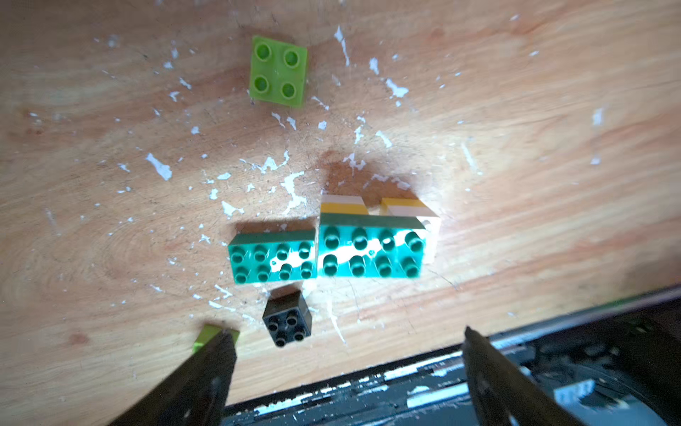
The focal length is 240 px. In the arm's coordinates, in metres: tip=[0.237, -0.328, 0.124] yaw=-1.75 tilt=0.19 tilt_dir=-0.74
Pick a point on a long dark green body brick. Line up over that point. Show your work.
Long dark green body brick: at (268, 258)
Going straight down, the gripper lands at: (336, 273)
Gap right in the image ~ -0.049 m
Gap up in the image ~ -0.012 m (as if seen from straight overhead; perspective puts the point's pixel above the landing spot)
Image right, in the arm's axes = (cos(yaw), sin(yaw)) = (cos(-1.75), sin(-1.75)) = (-0.178, -0.984)
Image up, in the arm's axes = (-sin(yaw), cos(yaw)) = (0.984, -0.178)
Move = gap right * image right + gap up * image up = -0.049 * (-0.178, -0.984) + (-0.012) * (0.984, -0.178) = (-0.003, 0.050) m
New position = tip + move = (0.237, -0.328) + (-0.003, 0.050) = (0.234, -0.278) m
Length of the move = sqrt((-0.003)**2 + 0.050**2) = 0.050 m
Lined up before moving (within 0.02 m)? 0.050 >= 0.02, so no
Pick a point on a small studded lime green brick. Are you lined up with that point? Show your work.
Small studded lime green brick: at (277, 58)
Going straight down, the gripper lands at: (336, 273)
Gap right in the image ~ -0.030 m
Gap up in the image ~ 0.114 m
Image right, in the arm's axes = (cos(yaw), sin(yaw)) = (cos(-1.75), sin(-1.75)) = (-0.178, -0.984)
Image up, in the arm's axes = (-sin(yaw), cos(yaw)) = (0.984, -0.178)
Move = gap right * image right + gap up * image up = -0.030 * (-0.178, -0.984) + 0.114 * (0.984, -0.178) = (0.118, 0.009) m
New position = tip + move = (0.237, -0.328) + (0.118, 0.009) = (0.355, -0.319) m
Length of the move = sqrt(0.118**2 + 0.009**2) = 0.118 m
Lined up (within 0.02 m)? 0.118 >= 0.02, so no
